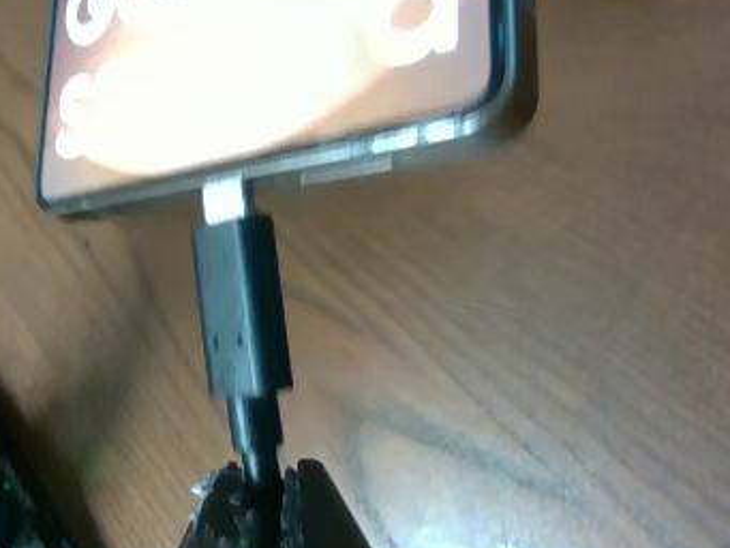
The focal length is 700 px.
- Quick one: depth of the spot at (78, 168)? Report lengths in centimetres. Just the number.
= 10.0
- Quick one: depth of the spot at (576, 512)? Report lengths in centimetres. Just the number.
= 27.2
- Quick one: depth of the spot at (266, 416)? Report lengths in centimetres. Just the number.
= 9.0
